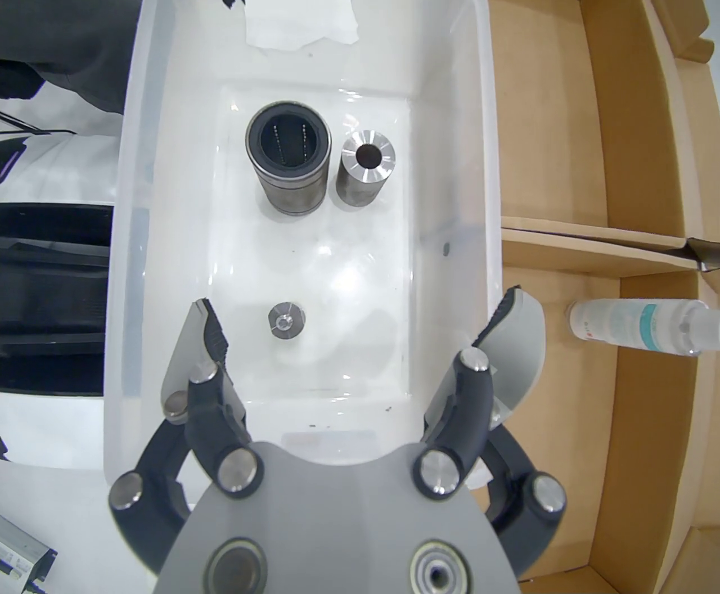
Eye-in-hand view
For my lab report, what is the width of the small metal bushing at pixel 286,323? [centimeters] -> Somewhere near 2.3 centimeters.
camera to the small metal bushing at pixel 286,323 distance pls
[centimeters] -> I'd estimate 17.3 centimeters.
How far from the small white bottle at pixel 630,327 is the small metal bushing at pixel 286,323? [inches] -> Approximately 10.1 inches.
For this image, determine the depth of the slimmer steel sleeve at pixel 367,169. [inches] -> I'd say 7.2 inches.
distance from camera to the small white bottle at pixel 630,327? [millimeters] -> About 190 millimeters from the camera.
